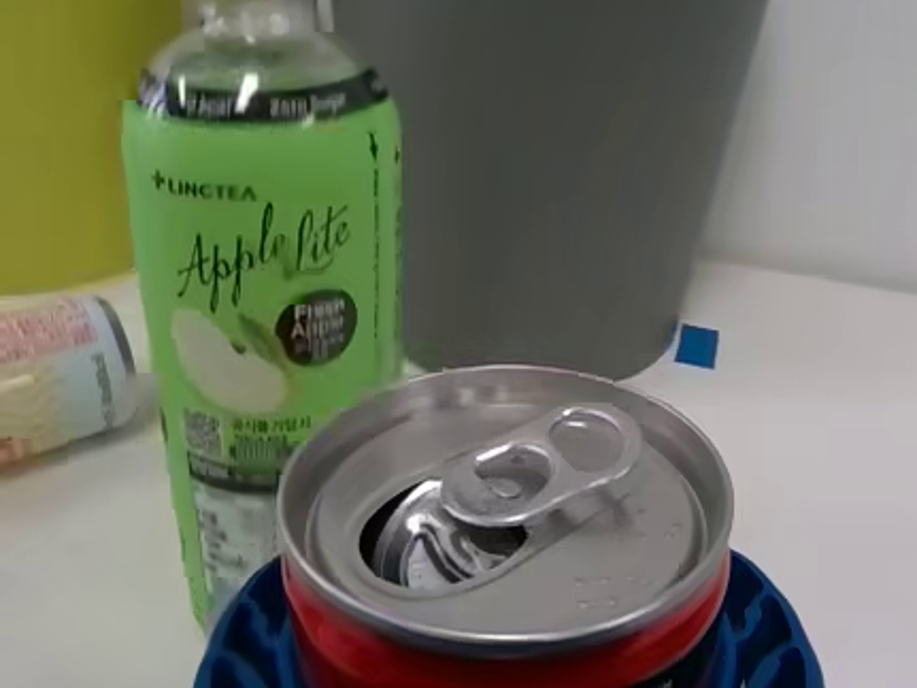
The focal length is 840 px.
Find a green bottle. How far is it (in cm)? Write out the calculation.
Location: (267, 314)
Endpoints: (136, 257), (398, 228)
Apparent size = √((398 − 136)² + (257 − 228)²) = 264 px
Actual size ≈ 5.8 cm
Depth = focal length × actual size ÷ apparent size = 840 × 5.8 ÷ 264 = 18.5 cm
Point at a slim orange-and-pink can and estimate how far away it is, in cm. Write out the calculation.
Location: (54, 382)
Endpoints: (71, 295), (71, 444)
Apparent size = 444 − 295 = 149 px
Actual size ≈ 5.5 cm
Depth = focal length × actual size ÷ apparent size = 840 × 5.5 ÷ 149 = 31.0 cm
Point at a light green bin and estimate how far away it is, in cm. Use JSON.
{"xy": [75, 13], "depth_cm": 37.1}
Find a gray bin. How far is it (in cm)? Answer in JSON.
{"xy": [573, 79], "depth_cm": 29.2}
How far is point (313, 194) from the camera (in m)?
0.172
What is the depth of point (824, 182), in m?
0.470
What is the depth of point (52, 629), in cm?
24.5
